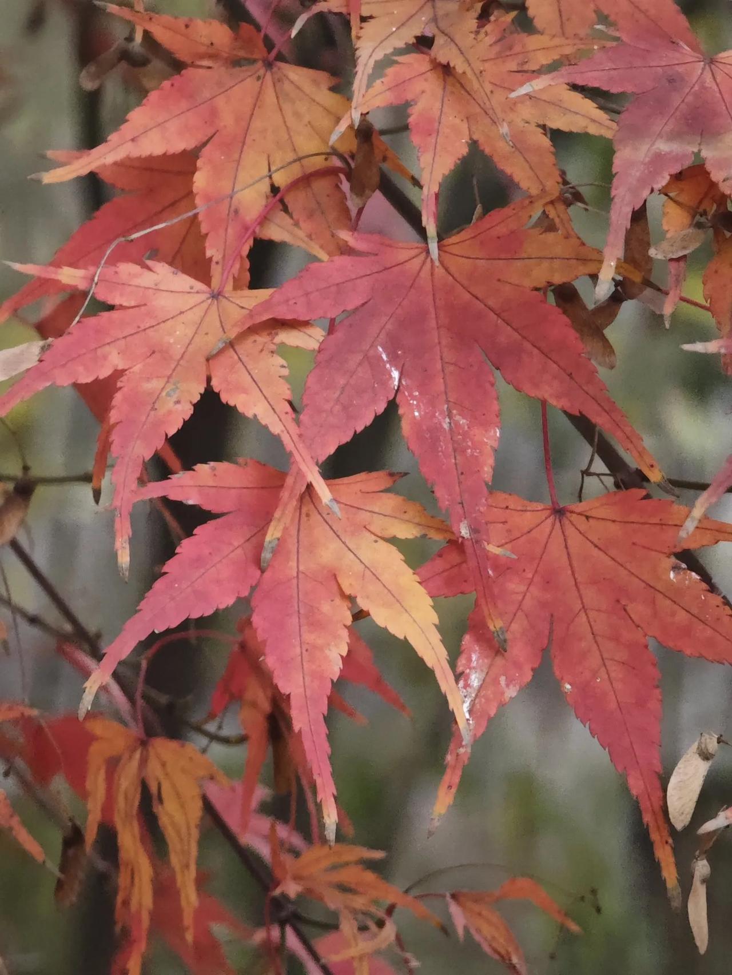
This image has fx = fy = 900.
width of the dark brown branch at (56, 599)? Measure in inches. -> about 0.1 in
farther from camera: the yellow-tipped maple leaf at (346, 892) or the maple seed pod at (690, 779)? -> the yellow-tipped maple leaf
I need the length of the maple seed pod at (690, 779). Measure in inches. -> about 0.6 in
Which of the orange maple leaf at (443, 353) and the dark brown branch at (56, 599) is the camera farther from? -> the dark brown branch
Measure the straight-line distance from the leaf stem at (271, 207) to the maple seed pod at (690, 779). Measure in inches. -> about 4.2 in
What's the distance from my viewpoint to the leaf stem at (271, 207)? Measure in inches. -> about 5.3 in
